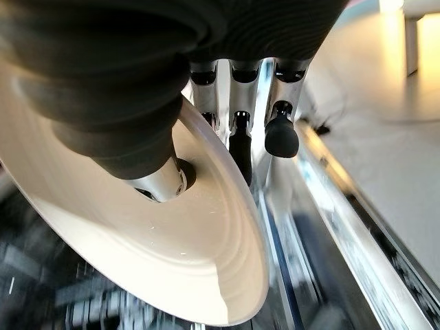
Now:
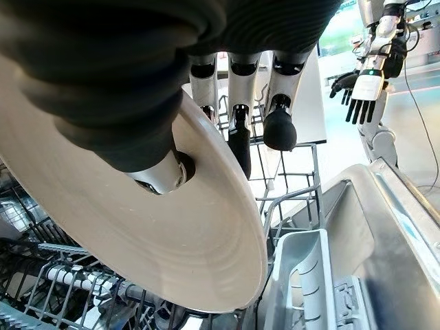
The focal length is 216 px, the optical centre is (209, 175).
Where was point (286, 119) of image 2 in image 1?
moved
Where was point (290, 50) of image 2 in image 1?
on the gripper
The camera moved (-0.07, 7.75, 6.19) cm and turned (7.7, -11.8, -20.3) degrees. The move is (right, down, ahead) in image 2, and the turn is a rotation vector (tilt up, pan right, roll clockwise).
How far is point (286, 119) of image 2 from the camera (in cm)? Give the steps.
Same point in image 1: it moved, so can't triangulate
Depth ~ 12.7 cm
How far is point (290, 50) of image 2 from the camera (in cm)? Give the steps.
Same point in image 1: it moves with the camera, so can't triangulate
Depth ~ 8.4 cm
